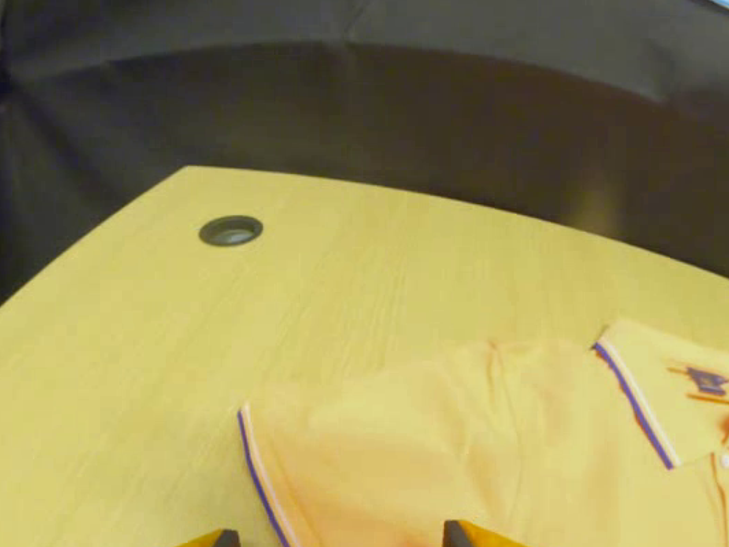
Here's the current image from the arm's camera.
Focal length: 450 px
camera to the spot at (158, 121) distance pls Roughly 0.498 metres.
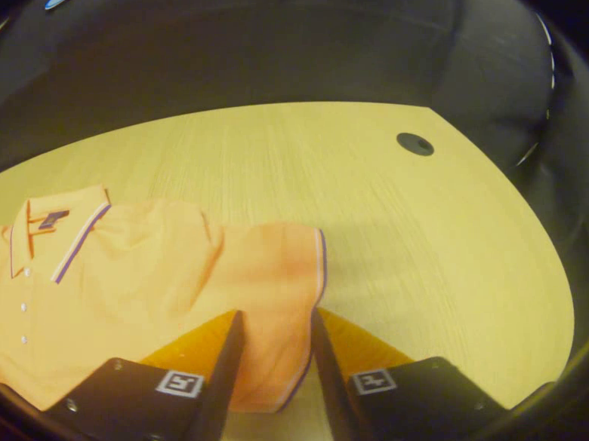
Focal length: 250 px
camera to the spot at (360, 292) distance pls Roughly 0.174 metres.
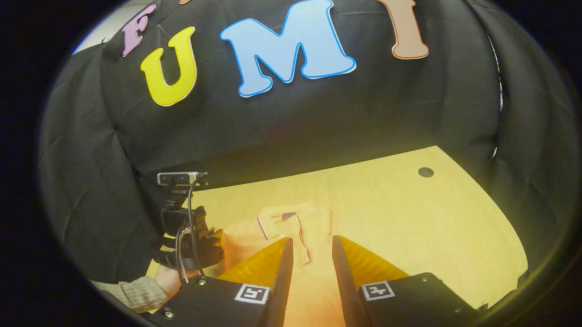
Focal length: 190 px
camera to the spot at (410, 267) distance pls Roughly 0.268 metres.
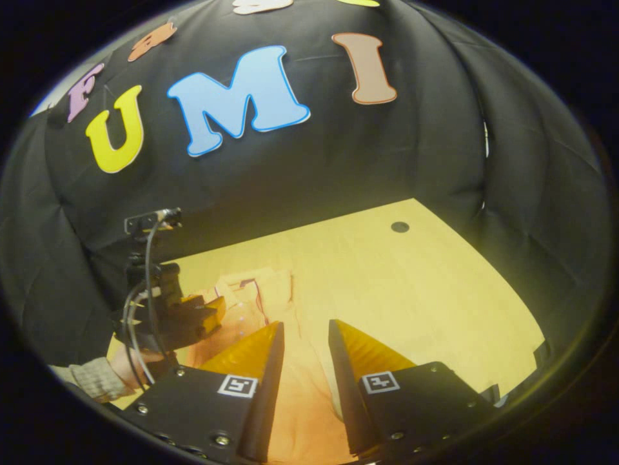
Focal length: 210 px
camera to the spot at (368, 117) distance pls Roughly 0.310 metres.
